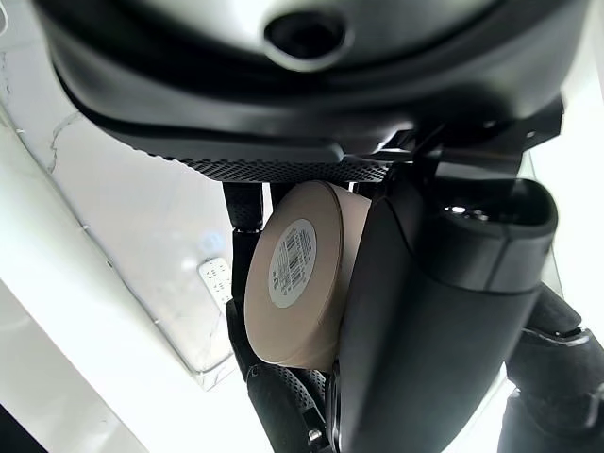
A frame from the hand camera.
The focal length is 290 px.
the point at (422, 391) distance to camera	2.7 inches
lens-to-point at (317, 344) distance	3.3 inches
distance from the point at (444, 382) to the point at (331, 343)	1.3 inches
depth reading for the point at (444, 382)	2.6 inches
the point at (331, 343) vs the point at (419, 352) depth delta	0.9 inches
